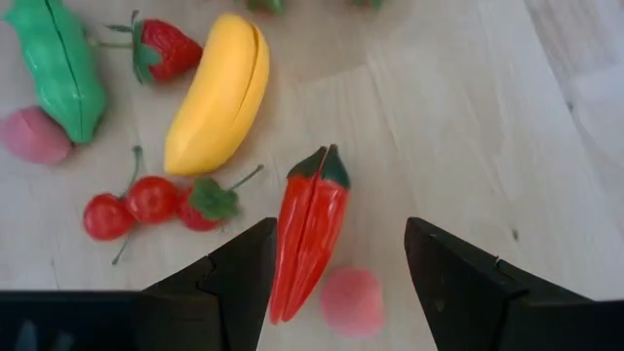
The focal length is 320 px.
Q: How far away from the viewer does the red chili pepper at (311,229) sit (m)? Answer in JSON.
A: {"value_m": 0.141}
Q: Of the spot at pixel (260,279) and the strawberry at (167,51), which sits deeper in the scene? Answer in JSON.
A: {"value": "strawberry at (167,51)"}
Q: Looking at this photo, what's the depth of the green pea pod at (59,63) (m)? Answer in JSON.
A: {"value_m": 0.167}
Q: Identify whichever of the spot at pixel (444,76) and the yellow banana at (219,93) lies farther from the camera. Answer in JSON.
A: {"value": "spot at pixel (444,76)"}
